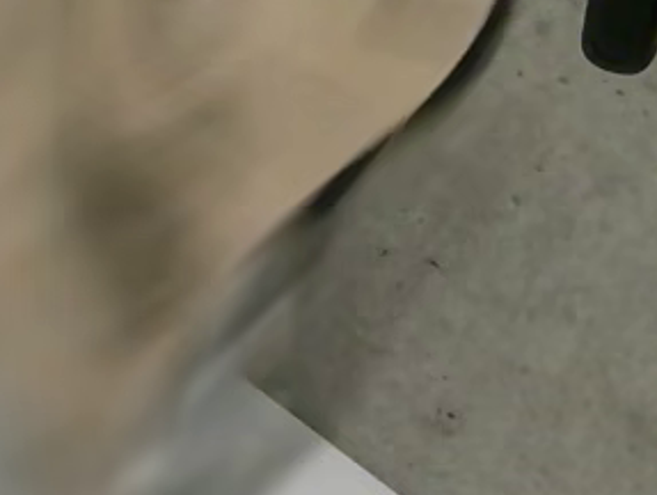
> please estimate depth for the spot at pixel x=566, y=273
About 25.8 in from the camera.
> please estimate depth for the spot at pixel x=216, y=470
About 23.4 in from the camera.
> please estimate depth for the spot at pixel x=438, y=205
About 27.0 in from the camera.
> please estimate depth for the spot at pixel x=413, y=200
About 27.2 in from the camera.
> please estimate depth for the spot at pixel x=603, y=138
About 25.3 in from the camera.
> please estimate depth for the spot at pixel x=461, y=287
About 26.9 in from the camera.
